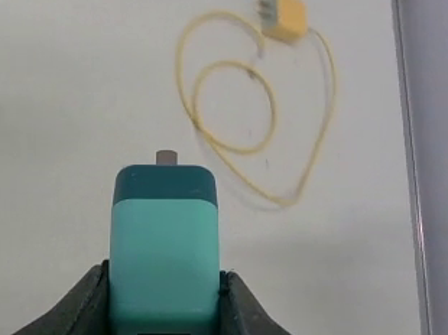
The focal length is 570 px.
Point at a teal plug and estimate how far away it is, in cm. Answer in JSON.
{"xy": [164, 262], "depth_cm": 13.2}
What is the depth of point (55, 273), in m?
0.425
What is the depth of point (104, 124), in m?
0.467
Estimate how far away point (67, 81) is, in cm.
45.0
